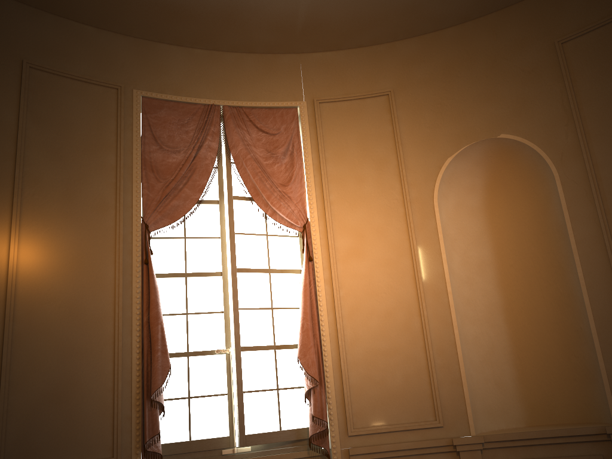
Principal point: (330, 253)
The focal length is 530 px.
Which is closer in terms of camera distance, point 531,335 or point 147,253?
point 147,253

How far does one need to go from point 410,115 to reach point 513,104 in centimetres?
84

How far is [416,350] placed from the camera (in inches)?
159

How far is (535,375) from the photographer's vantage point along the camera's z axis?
4194 mm

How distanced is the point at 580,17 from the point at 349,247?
2539mm

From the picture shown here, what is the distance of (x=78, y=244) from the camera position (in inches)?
145

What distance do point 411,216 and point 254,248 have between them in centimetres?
130

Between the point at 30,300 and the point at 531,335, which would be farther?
the point at 531,335

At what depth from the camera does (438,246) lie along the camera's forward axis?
4205mm

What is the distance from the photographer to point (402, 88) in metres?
4.62

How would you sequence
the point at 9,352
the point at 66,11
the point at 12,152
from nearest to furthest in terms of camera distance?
the point at 9,352
the point at 12,152
the point at 66,11

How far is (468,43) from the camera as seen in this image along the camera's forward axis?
14.9ft

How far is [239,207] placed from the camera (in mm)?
4385

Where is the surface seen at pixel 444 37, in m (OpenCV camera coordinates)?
(1.00, -1.89, 4.63)

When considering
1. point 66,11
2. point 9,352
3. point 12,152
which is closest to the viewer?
point 9,352

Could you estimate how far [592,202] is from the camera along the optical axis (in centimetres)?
384

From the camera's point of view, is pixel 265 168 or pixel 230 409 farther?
pixel 265 168

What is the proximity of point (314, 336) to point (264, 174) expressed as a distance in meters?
1.40

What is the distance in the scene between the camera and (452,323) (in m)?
4.03

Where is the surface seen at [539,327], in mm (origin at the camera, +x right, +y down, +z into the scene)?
(1676, 591, 4241)

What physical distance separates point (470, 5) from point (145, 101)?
110 inches

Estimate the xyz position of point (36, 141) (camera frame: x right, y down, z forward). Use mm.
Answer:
(-2057, -783, 3704)

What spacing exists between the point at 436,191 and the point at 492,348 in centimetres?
135
